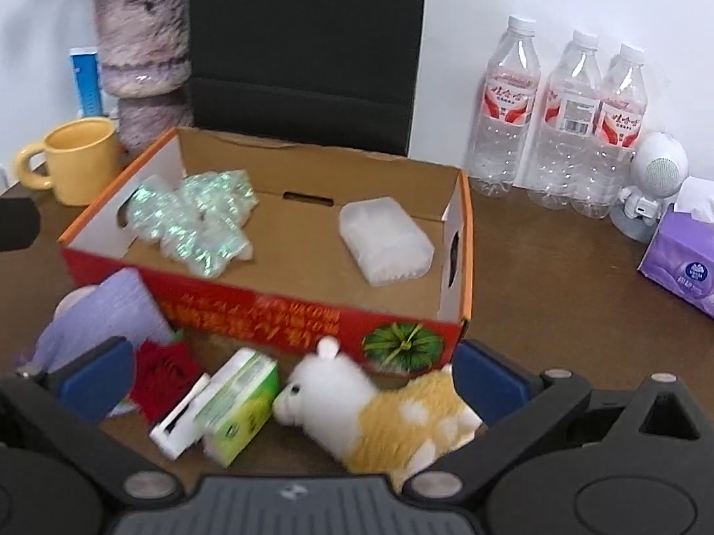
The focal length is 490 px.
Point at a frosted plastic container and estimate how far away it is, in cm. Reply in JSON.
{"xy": [388, 246], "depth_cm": 43.6}
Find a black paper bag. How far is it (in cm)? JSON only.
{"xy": [304, 12], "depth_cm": 46.5}
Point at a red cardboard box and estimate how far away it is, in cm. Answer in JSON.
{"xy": [300, 216], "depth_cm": 53.5}
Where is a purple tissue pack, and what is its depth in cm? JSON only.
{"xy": [690, 257], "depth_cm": 39.9}
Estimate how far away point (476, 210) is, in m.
0.56
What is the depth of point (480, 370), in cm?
11.7
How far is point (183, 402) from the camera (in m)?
0.31
